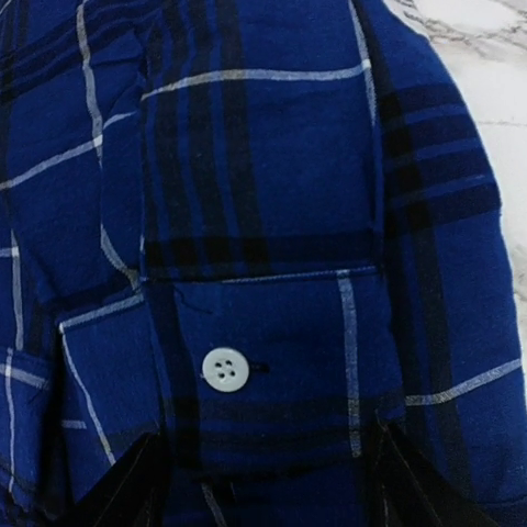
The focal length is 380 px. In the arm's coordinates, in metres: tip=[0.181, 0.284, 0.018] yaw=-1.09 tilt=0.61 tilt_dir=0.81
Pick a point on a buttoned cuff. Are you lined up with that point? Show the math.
Buttoned cuff: at (268, 373)
Where the gripper would land, going straight down: (263, 451)
Error right in the picture ≈ 0.003 m
Error up in the picture ≈ 0.023 m
Picture right, in the arm's axes = (cos(yaw), sin(yaw)) = (cos(-1.09), sin(-1.09)) = (0.462, -0.887)
Picture up, in the arm's axes = (-sin(yaw), cos(yaw)) = (0.887, 0.462)
Move = error right × picture right + error up × picture up = 0.003 × (0.462, -0.887) + 0.023 × (0.887, 0.462) = (0.022, 0.008) m
Target = tip + move = (0.181, 0.284) + (0.022, 0.008) = (0.203, 0.292) m
Distance to move = √(0.022² + 0.008²) = 0.023 m
Lined up (within 0.02 m)? 0.023 ≥ 0.02, so no
